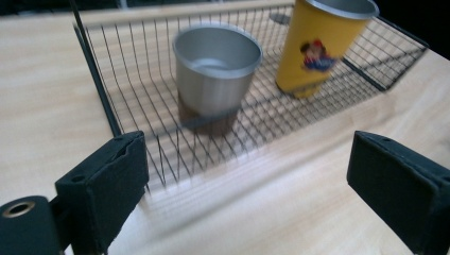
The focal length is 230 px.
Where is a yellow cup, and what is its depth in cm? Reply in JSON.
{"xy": [328, 21], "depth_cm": 21.6}
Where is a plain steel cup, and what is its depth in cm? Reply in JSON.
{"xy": [218, 51], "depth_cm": 24.4}
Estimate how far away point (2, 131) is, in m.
0.213
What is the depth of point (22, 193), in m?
0.181
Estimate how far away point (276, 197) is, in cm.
21.2
